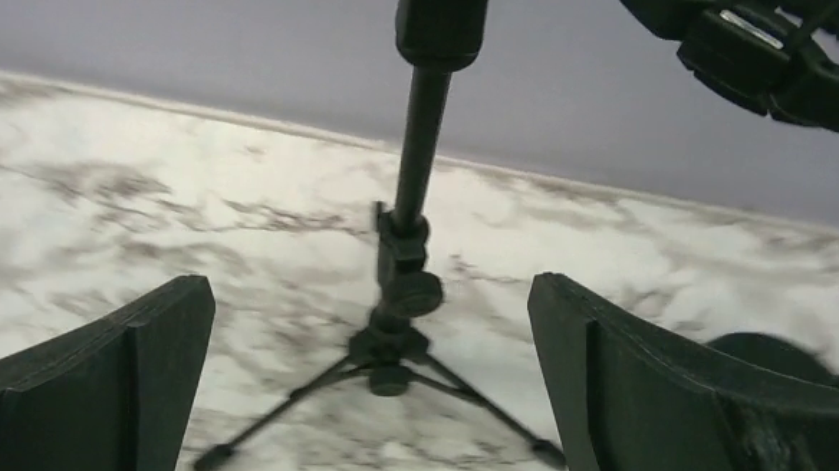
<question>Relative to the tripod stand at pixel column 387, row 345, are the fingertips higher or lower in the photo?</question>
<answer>higher</answer>
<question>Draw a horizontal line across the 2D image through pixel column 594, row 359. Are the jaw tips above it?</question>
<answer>yes</answer>
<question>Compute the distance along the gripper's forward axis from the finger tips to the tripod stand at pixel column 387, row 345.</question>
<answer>0.050 meters</answer>
